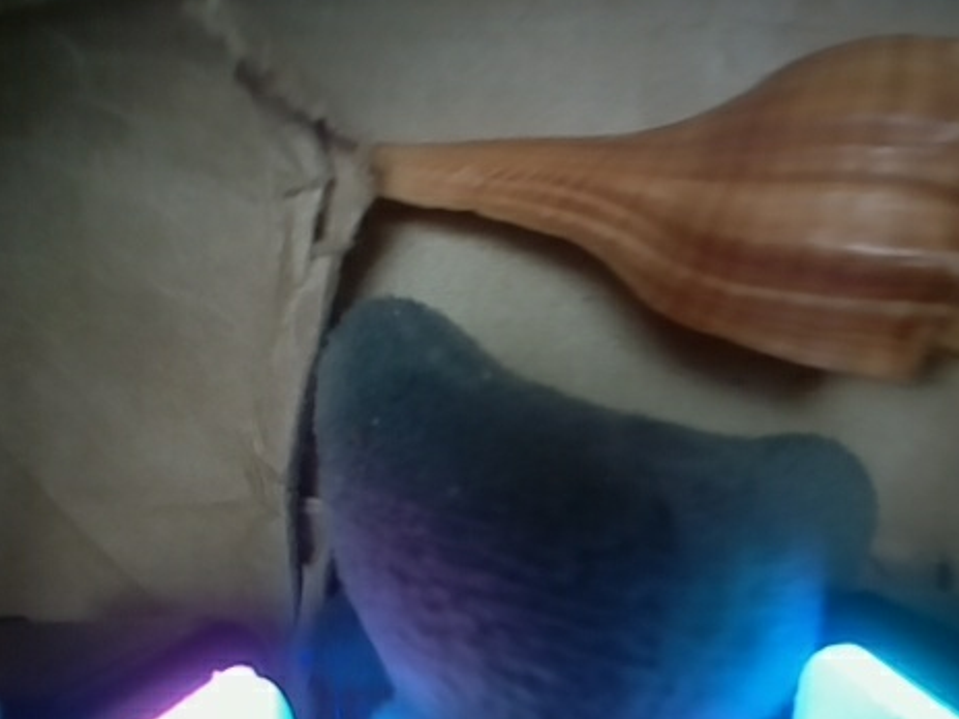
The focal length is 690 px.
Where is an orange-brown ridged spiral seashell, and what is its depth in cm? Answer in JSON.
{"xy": [798, 203], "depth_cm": 5.3}
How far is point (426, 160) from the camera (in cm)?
7.1
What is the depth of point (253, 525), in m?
0.077
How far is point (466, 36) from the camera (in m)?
0.074
